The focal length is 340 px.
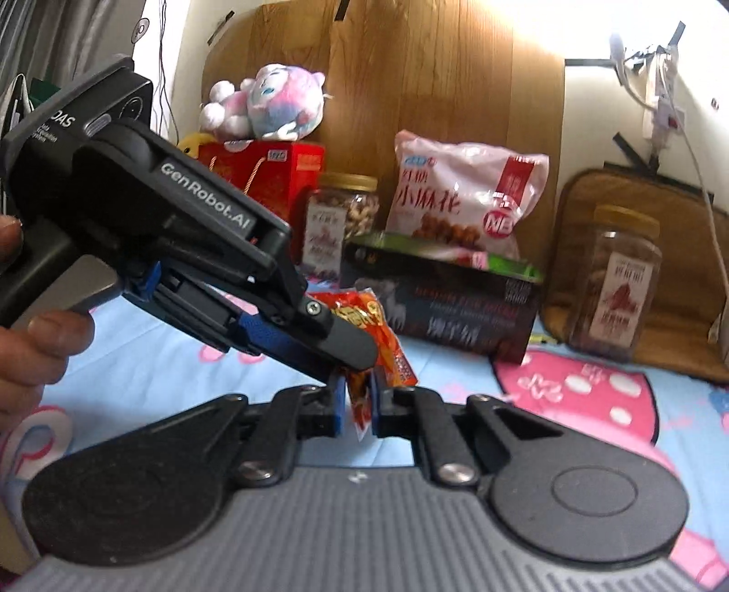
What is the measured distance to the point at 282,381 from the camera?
0.783 ft

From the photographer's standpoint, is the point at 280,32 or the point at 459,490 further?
the point at 280,32

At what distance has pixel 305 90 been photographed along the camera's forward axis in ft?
1.55

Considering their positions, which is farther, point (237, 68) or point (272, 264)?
point (237, 68)

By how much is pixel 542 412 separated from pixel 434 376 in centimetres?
9.3

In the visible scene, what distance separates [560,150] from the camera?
404mm

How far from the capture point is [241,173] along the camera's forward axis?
0.49 meters

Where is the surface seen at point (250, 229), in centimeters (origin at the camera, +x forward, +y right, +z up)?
(9.3, -3.0, 1.8)

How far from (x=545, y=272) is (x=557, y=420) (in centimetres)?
30.6

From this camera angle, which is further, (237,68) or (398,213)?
(237,68)

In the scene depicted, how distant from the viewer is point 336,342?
0.435ft

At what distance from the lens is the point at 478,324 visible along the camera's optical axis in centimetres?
29.4

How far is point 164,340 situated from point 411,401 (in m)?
0.25

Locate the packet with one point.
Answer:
(378, 333)

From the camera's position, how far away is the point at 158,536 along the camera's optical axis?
0.04 meters

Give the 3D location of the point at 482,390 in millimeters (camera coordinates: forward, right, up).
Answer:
(247, 101, -78)

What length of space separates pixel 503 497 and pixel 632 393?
0.32 meters

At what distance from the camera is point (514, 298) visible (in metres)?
0.28
